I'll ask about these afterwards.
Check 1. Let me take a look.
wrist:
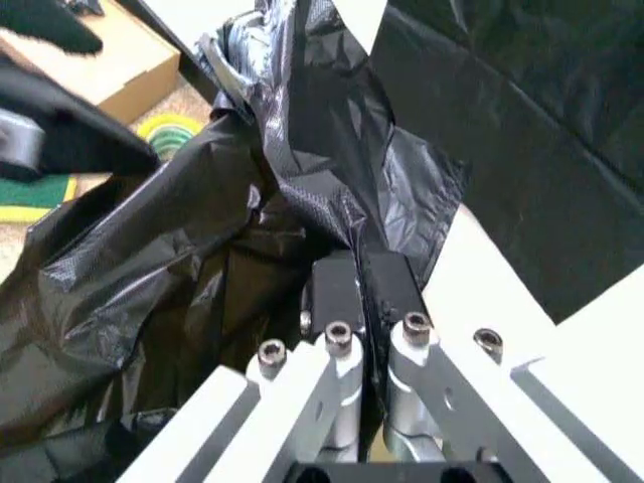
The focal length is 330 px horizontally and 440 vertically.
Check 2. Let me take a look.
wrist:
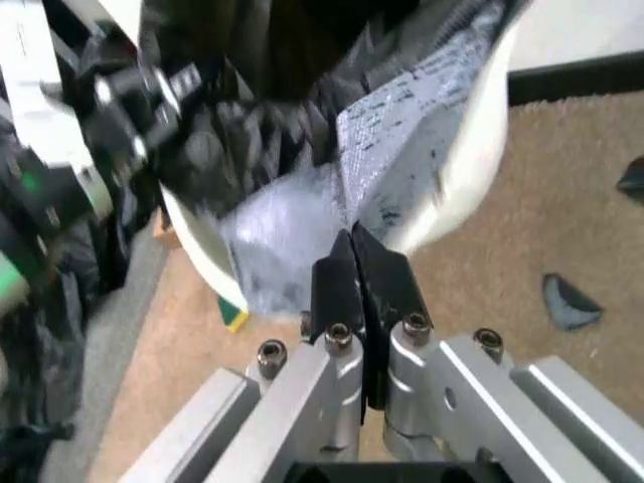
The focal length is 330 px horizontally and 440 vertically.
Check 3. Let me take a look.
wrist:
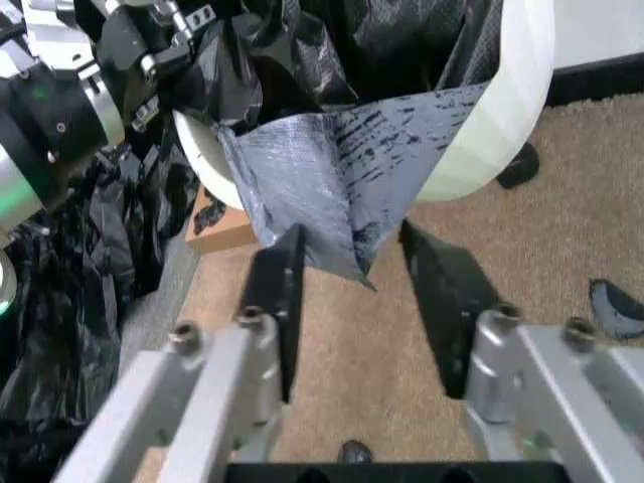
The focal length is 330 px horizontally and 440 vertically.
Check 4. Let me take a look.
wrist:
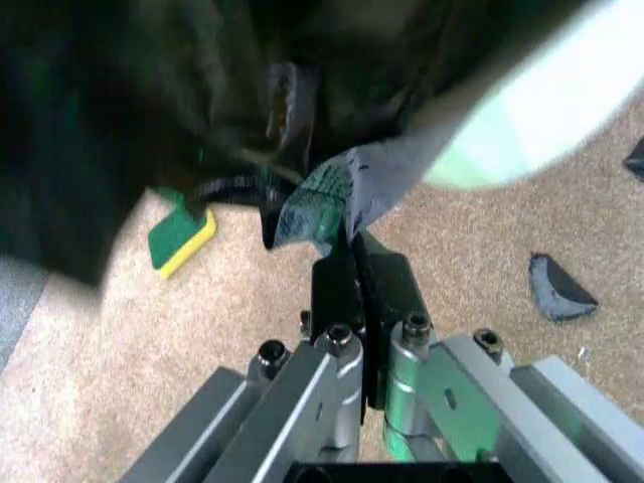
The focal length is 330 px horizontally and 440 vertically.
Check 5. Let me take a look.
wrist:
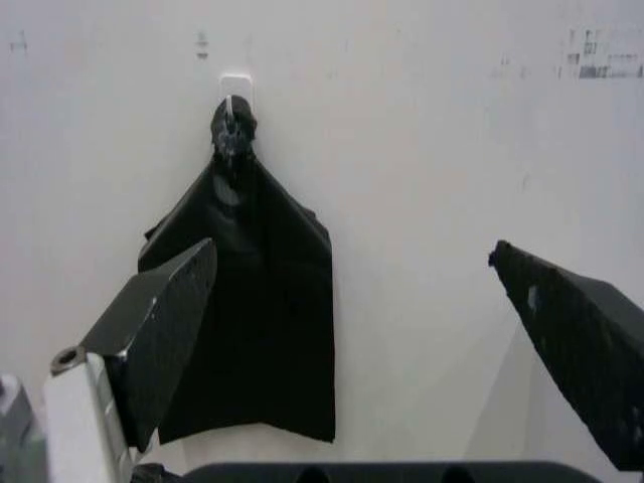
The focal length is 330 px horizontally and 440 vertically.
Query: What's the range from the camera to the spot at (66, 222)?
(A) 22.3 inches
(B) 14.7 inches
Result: A
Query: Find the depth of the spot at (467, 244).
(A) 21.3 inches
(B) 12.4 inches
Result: A
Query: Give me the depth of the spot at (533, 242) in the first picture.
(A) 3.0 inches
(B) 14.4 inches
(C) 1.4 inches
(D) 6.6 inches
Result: B
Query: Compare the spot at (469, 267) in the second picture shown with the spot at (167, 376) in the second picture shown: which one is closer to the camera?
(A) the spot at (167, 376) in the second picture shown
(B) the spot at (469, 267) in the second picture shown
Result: B
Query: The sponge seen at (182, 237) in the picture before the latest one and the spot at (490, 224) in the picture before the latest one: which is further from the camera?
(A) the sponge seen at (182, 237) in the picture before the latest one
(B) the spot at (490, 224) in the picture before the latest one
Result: A
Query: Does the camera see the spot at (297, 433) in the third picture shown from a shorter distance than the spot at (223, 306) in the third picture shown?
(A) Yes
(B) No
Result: A
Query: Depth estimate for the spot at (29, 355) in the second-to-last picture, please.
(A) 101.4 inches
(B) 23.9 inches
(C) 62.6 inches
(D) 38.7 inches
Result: B
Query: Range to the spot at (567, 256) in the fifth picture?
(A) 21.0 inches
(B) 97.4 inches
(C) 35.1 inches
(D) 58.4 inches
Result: A
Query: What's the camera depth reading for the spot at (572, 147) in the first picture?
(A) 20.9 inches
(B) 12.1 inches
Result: B
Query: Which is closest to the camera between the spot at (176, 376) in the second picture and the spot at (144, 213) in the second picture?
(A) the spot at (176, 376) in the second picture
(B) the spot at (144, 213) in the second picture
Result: A
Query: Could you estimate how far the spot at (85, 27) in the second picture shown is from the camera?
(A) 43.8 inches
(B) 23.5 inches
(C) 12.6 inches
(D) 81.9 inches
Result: A
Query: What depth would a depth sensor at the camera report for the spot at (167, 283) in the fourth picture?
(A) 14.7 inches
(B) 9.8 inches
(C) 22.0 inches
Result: C
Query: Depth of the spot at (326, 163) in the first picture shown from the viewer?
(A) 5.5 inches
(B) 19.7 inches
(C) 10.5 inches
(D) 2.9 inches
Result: A
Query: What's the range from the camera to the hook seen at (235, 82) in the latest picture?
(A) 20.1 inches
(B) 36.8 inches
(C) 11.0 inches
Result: A
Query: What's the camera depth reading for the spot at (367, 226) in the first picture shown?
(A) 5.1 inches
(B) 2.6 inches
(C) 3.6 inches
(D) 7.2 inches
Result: A
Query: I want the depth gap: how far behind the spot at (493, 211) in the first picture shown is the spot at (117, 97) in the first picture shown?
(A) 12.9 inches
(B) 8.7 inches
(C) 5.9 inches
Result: C
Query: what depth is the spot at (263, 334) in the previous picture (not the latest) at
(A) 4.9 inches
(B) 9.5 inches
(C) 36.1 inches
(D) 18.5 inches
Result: D
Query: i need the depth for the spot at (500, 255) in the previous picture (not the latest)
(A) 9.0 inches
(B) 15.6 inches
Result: B
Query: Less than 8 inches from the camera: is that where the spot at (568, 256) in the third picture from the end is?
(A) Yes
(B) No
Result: B
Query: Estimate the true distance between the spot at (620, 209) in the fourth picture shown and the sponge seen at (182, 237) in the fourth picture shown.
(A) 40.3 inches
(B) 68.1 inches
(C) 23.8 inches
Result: C
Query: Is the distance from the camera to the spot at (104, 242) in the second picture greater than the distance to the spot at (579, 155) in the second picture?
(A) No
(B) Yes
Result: B
